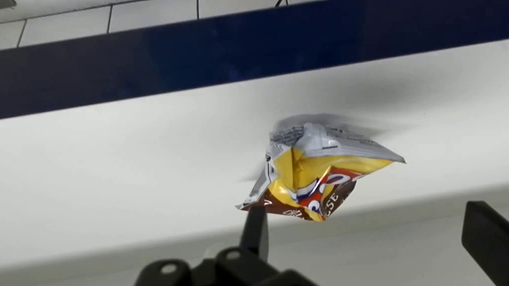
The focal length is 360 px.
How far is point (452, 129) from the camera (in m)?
0.338
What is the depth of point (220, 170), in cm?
33.7
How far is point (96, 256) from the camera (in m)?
0.456
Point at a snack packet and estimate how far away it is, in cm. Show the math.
Position in the image: (321, 156)
Edges: (315, 220), (330, 125)
Span in the image = sqrt((330 - 315)**2 + (220 - 125)**2) = 96 px
Real span ~ 7.9 cm
Distance from the camera = focal length * real span / span in the image = 360 * 7.9 / 96 = 29.6 cm
